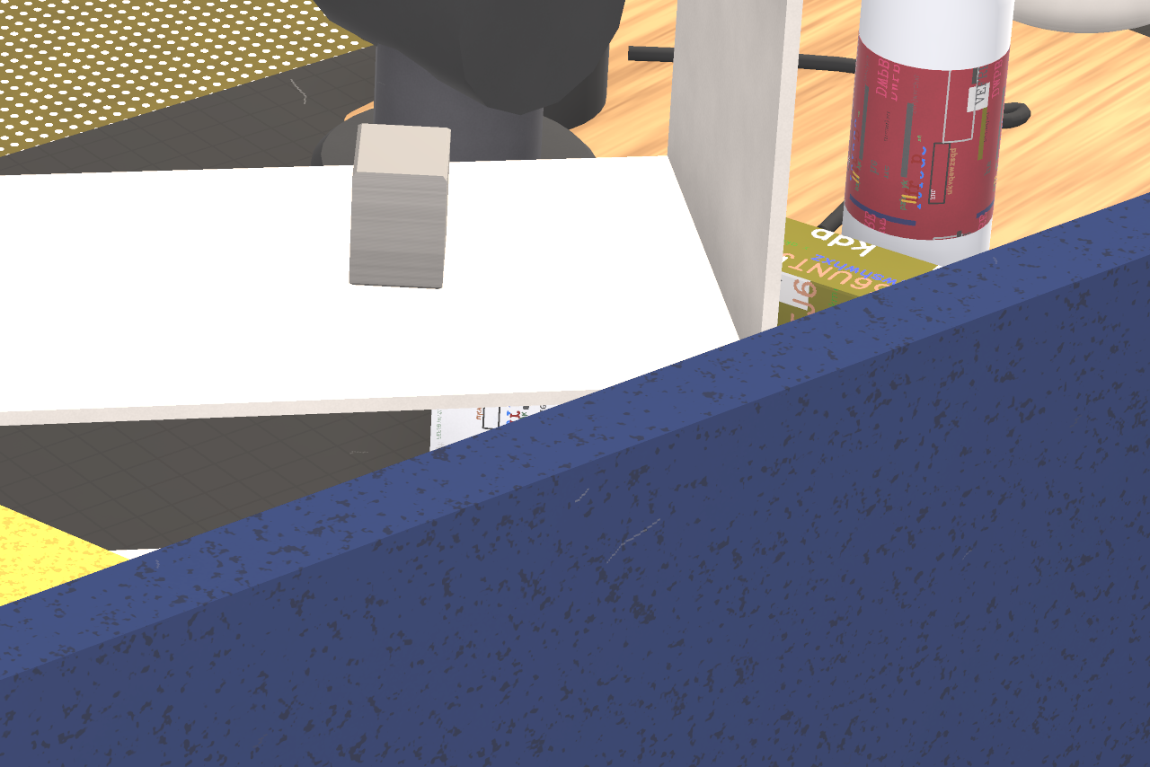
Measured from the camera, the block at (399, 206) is 1.69 m away.
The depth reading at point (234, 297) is 1.70 m.
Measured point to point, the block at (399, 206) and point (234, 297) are 0.06 m apart.
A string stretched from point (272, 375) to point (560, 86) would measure 0.40 m.
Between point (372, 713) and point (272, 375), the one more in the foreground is point (372, 713).
